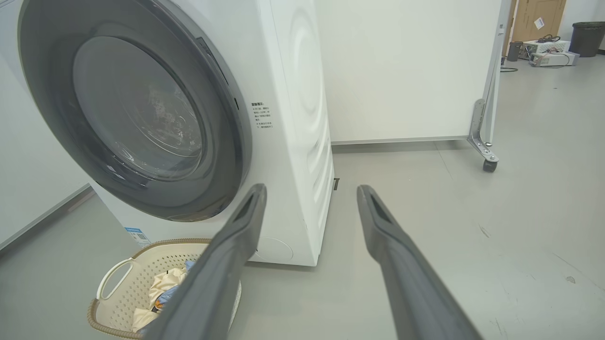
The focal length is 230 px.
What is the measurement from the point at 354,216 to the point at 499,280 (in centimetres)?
39.2

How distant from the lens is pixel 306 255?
575 millimetres

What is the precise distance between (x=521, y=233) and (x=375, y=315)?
1.554 ft

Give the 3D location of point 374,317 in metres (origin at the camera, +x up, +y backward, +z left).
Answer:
(-0.328, -0.496, -0.161)

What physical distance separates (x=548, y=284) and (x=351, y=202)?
527mm

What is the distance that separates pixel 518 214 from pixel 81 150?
3.774 feet

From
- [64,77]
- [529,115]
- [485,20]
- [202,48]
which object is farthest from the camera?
[529,115]

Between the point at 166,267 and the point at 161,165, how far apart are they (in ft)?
0.93

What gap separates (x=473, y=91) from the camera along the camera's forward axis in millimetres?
865

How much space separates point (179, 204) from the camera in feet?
1.66

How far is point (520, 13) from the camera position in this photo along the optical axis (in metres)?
2.19

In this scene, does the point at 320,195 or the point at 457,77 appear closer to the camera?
the point at 320,195

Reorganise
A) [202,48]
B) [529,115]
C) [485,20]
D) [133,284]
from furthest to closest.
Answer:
1. [529,115]
2. [485,20]
3. [133,284]
4. [202,48]

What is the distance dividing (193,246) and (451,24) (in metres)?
1.05

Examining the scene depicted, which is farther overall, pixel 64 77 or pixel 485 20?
pixel 485 20

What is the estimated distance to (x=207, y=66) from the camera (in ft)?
1.10

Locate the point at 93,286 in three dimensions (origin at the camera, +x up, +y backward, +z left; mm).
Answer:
(-355, -657, 608)

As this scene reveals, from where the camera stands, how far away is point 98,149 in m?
0.51

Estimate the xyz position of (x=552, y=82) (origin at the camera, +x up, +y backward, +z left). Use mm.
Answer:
(594, -1544, -1784)

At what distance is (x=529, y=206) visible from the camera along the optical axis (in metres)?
0.68

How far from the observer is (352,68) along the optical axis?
35.11 inches

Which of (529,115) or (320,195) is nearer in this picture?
(320,195)

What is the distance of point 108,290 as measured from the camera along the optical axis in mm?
615
